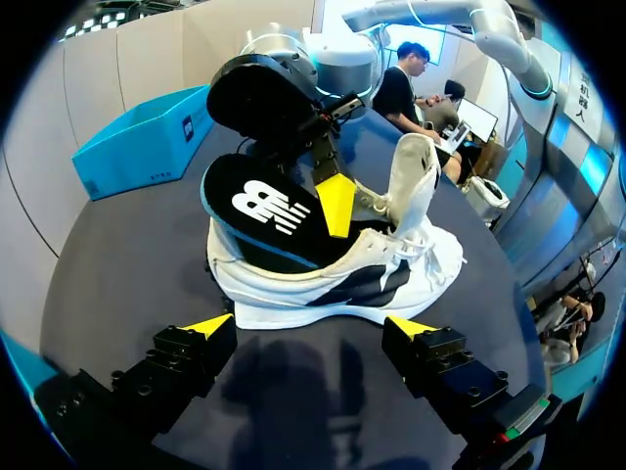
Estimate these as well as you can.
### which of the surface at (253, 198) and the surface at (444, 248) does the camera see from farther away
the surface at (444, 248)

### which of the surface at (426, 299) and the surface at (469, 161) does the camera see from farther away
the surface at (469, 161)

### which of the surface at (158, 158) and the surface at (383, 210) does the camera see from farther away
the surface at (158, 158)

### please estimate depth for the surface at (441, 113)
about 1.305m

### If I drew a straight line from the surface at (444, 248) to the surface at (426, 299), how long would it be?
about 0.058m

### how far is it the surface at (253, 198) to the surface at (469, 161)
about 2.649m

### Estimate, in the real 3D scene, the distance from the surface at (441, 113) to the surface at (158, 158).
about 2.015m

